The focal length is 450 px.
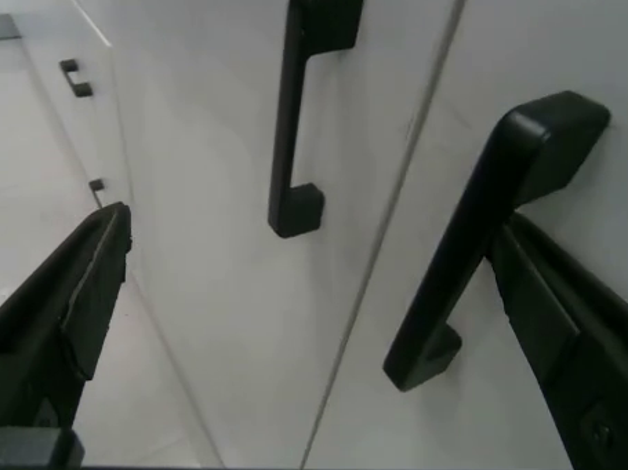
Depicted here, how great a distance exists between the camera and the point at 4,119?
1.26 m

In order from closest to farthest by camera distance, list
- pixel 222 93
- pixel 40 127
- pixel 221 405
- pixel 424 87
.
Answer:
pixel 424 87
pixel 222 93
pixel 221 405
pixel 40 127

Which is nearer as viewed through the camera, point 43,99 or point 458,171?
point 458,171

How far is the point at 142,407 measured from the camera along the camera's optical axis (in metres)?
0.70

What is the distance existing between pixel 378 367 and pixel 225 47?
16.9cm

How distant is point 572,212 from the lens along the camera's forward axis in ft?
0.38

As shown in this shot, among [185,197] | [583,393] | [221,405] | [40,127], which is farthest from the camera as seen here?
[40,127]

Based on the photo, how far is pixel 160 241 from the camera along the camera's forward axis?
47.7 centimetres

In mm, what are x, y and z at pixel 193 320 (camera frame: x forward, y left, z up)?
(464, 126, -89)

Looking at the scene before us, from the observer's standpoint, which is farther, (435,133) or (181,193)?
(181,193)

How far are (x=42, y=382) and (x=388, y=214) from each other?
0.405 feet

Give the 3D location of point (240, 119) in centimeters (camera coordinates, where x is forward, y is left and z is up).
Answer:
(23.2, 3.8, 6.0)

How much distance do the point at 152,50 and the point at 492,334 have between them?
28.2 cm

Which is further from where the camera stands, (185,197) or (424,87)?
(185,197)

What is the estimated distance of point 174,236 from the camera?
1.371 ft

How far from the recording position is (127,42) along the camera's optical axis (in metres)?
0.35

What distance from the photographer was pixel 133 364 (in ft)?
2.48

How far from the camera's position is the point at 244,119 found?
0.746 feet

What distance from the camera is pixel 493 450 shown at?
16.4cm

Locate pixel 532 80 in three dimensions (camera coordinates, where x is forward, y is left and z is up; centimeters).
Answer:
(11.1, -5.1, 3.7)

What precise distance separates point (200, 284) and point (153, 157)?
0.398 ft

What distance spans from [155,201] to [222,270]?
0.15 m

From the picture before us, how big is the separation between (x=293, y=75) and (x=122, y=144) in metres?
0.39
